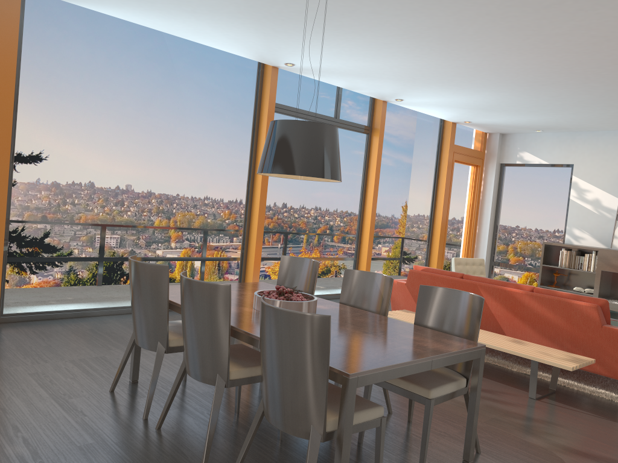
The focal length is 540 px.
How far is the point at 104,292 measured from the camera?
587 cm

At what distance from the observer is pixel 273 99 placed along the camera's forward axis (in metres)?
6.93

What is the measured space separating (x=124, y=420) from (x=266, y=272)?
4155 mm

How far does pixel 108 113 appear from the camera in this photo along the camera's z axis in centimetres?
571

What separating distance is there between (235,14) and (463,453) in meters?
4.17

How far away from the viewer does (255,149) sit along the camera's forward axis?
7.01 meters

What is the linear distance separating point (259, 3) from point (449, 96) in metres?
3.79

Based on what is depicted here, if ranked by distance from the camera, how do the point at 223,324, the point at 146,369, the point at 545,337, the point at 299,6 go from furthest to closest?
the point at 545,337, the point at 299,6, the point at 146,369, the point at 223,324

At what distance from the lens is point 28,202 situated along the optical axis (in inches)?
207

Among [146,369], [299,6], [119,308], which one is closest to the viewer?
[146,369]

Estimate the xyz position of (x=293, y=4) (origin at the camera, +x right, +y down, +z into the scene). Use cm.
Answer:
(-14, -193, 465)

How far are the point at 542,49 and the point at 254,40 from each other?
2952 mm

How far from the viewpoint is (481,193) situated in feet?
35.1

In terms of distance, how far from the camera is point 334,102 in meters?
7.93

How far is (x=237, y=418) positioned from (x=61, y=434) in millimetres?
1046

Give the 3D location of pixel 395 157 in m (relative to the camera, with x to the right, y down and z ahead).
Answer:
(1.45, -1.18, 9.00)

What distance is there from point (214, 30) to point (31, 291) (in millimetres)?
3256

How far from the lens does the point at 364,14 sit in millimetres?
4719

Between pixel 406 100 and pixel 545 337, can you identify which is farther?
pixel 406 100

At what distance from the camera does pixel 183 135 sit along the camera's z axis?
633cm

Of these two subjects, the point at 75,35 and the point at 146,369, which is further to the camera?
the point at 75,35

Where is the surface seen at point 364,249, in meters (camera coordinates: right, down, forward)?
(0.89, 0.37, 8.51)

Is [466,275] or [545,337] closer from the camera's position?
[545,337]
